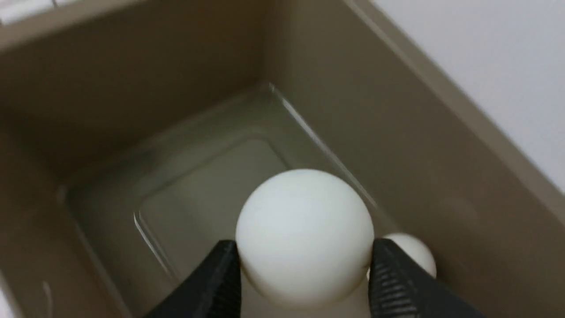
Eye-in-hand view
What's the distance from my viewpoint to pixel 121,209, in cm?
22.8
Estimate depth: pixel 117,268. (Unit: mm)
213
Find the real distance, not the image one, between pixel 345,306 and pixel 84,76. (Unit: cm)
18.1
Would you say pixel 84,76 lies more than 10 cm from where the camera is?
Yep
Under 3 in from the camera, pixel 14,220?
Nope
